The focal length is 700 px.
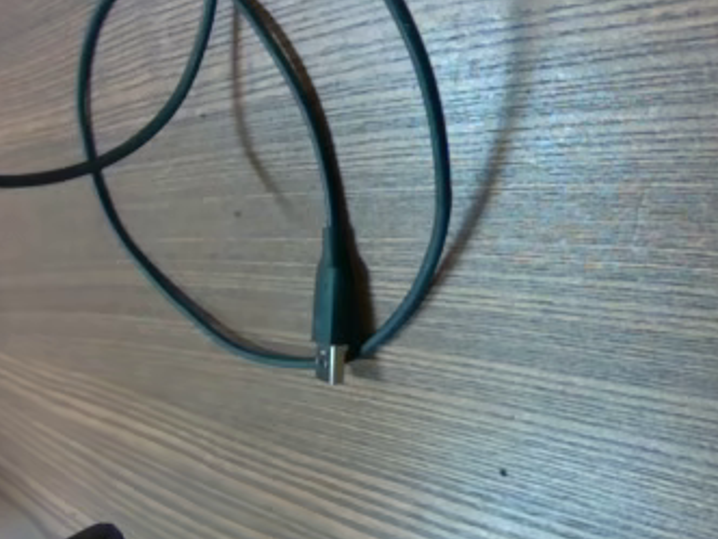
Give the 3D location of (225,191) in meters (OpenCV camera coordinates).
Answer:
(-0.047, -0.028, 0.268)

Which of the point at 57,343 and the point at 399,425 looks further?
the point at 57,343

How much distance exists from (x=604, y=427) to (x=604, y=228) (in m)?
0.050

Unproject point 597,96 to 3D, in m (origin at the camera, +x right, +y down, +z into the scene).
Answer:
(0.055, -0.040, 0.157)

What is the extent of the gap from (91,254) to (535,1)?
10.08 inches

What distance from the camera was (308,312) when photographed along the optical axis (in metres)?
0.245

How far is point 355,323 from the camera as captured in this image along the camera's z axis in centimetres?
22.7

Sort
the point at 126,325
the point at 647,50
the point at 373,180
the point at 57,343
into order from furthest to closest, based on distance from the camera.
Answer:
the point at 57,343 → the point at 126,325 → the point at 373,180 → the point at 647,50

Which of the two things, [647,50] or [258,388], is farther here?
[258,388]

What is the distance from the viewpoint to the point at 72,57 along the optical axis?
33.4cm

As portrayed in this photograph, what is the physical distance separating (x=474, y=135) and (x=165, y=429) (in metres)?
0.218

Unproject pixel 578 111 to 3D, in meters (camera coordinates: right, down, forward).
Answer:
(0.052, -0.037, 0.161)

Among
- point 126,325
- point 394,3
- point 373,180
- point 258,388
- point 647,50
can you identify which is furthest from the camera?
point 126,325

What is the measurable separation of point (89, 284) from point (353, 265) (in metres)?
0.185

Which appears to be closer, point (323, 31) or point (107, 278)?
point (323, 31)

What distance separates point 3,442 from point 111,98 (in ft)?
0.935

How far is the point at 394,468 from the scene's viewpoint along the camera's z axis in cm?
22.6

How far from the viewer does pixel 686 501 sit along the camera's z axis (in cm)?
15.4

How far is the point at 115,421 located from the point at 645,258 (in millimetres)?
293

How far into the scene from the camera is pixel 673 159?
0.479 ft

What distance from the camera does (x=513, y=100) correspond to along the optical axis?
0.569 feet

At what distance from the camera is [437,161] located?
19.0 centimetres

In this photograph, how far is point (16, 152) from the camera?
39.4cm
